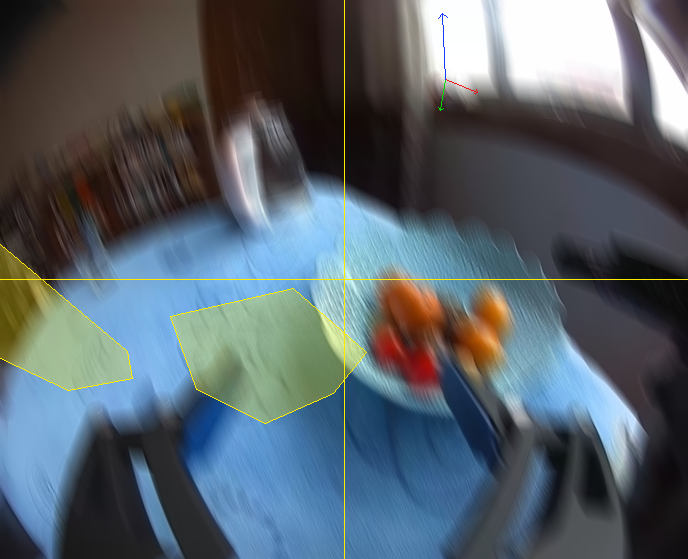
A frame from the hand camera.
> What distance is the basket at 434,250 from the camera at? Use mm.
283
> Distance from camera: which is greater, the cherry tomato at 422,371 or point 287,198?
point 287,198
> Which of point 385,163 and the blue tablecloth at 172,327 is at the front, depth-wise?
blue tablecloth at 172,327
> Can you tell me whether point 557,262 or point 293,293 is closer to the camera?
point 557,262
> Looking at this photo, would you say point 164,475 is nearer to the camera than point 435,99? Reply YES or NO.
YES
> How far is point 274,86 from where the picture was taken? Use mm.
1365
